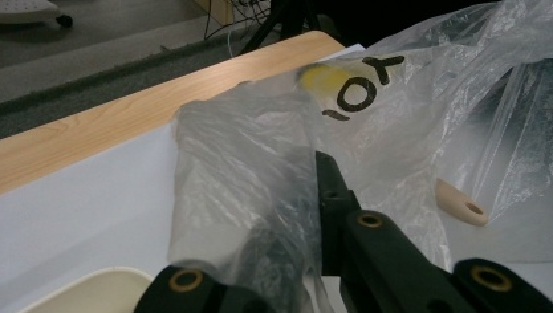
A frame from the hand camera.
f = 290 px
1. How far away does the spot at pixel (82, 179) sit from the point where this was shot? I need it in millimeters. Return JSON.
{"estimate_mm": 314}
2. How far do you reckon the spot at pixel (98, 277) is from the spot at pixel (232, 28)? I need it in millimeters. Return JSON.
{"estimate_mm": 1598}
3. When you look at this picture and think about how far things are from the camera, which would you say is nearer, the spot at pixel (232, 28) or the spot at pixel (17, 70)? Return JSON.
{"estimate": "spot at pixel (17, 70)"}
